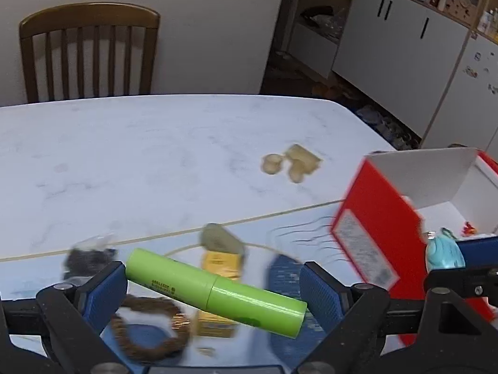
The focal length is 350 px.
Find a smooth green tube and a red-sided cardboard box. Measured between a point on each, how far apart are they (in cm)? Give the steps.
Smooth green tube: at (212, 293), depth ~ 13.6 cm
Red-sided cardboard box: at (391, 227), depth ~ 30.7 cm
Gap in the image plane ~ 17.1 cm
Depth gap = 30.7 - 13.6 = 17.1 cm
Straight-line distance = sqrt(gap in the image plane**2 + depth gap**2) = sqrt(17.1**2 + 17.1**2) = 24.2 cm
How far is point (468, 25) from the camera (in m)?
1.491
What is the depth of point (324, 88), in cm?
260.5
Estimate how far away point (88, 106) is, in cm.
52.9
